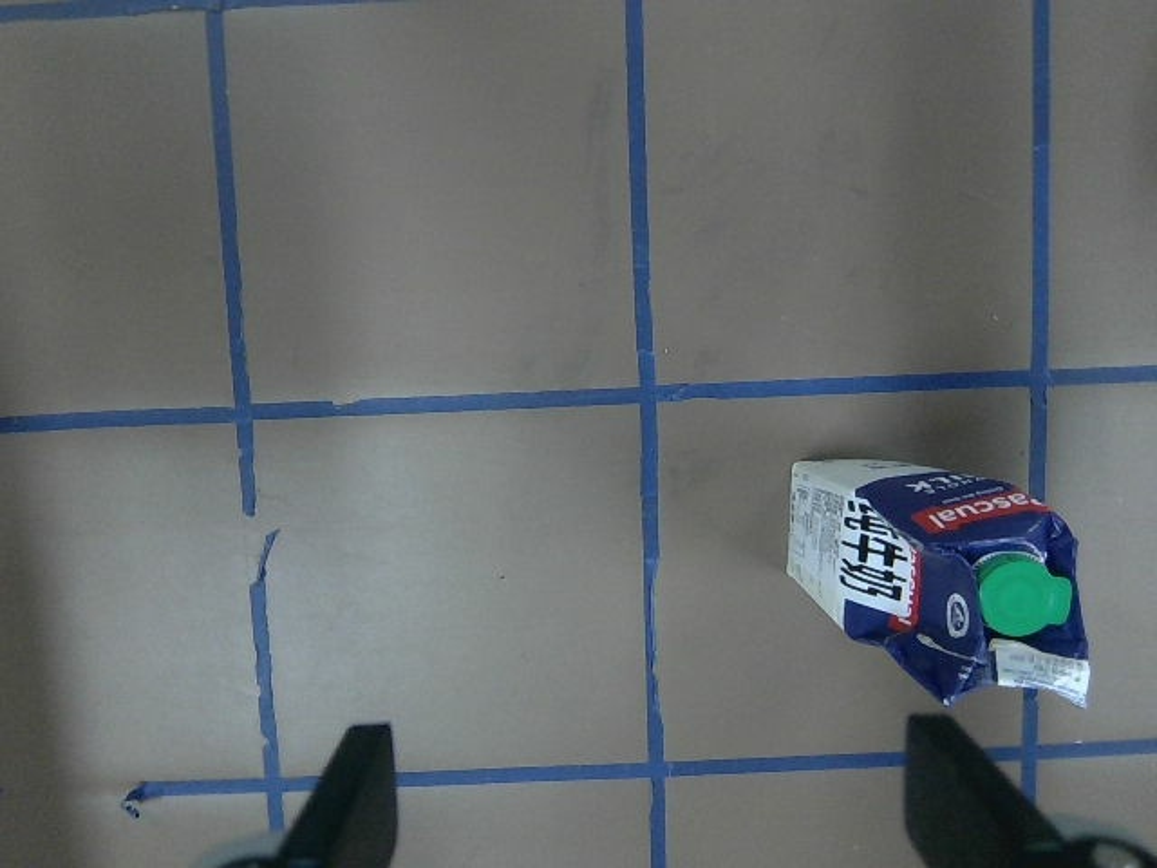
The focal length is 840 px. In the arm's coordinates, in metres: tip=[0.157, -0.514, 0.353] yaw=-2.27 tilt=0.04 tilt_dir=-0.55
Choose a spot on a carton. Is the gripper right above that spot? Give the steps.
Carton: at (933, 572)
Where the gripper would land: (608, 499)
Offset right in the image ≈ 0.134 m
Offset up in the image ≈ -0.012 m
Image right, in the arm's axes = (cos(yaw), sin(yaw)) = (cos(-2.27), sin(-2.27)) = (-0.644, -0.765)
Image up, in the arm's axes = (-sin(yaw), cos(yaw)) = (0.765, -0.644)
Move = offset right × image right + offset up × image up = 0.134 × (-0.644, -0.765) + (-0.012) × (0.765, -0.644) = (-0.095, -0.095) m
Goal = tip + move = (0.157, -0.514) + (-0.095, -0.095) = (0.062, -0.609) m
Distance to move = √((-0.095)² + (-0.095)²) = 0.134 m
Lined up (within 0.02 m)? 0.134 ≥ 0.02, so no
